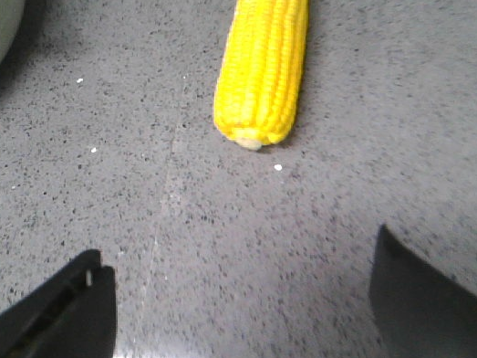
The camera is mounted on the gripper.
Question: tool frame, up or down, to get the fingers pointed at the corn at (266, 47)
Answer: up

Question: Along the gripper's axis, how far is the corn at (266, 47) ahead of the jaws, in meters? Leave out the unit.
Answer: 0.182

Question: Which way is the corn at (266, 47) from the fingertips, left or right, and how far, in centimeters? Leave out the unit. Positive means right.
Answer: 1.7

